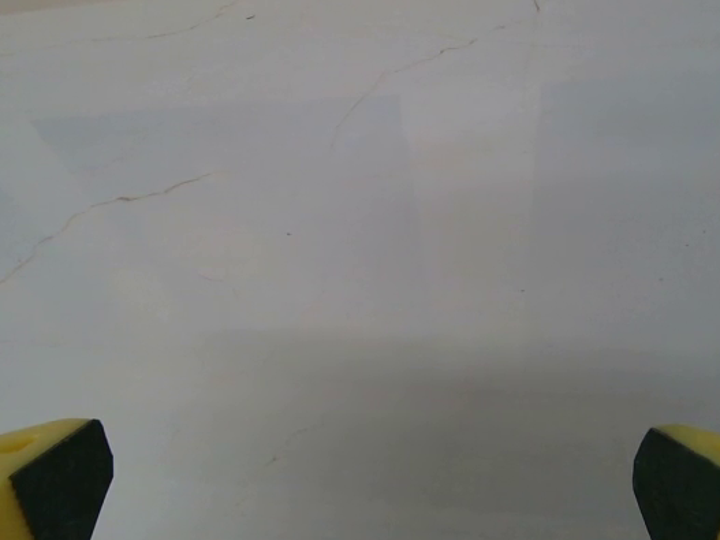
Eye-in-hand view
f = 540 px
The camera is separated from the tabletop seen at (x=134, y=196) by 0.27 m.
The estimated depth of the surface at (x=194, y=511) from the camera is 0.17 m.
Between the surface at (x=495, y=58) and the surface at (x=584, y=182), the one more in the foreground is the surface at (x=584, y=182).
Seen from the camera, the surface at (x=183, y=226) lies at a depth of 0.25 m.
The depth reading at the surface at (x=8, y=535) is 0.07 m.
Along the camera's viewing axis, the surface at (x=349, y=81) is 0.29 m out.
